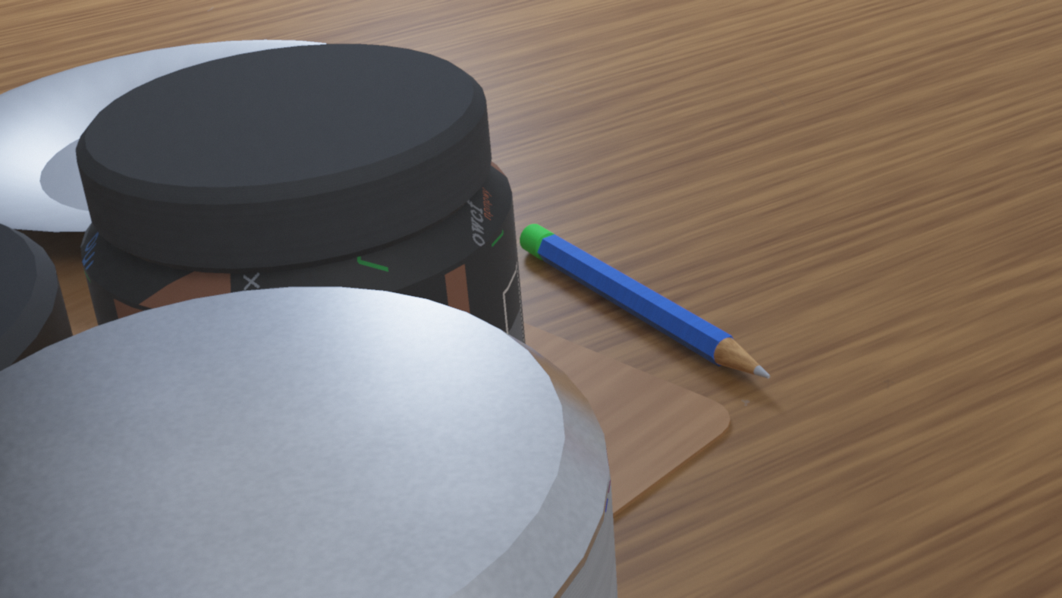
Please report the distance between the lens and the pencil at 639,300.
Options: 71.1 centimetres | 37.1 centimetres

37.1 centimetres

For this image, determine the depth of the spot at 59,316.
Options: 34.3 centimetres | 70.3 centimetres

34.3 centimetres

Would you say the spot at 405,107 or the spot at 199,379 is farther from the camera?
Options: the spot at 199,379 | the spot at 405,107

the spot at 405,107

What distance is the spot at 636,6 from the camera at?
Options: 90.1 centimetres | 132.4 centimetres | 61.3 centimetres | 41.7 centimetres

61.3 centimetres

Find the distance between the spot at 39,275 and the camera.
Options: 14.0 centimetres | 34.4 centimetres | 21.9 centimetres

34.4 centimetres

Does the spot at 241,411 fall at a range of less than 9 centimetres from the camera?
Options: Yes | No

No

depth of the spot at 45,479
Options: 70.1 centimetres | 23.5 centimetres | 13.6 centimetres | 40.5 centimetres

13.6 centimetres

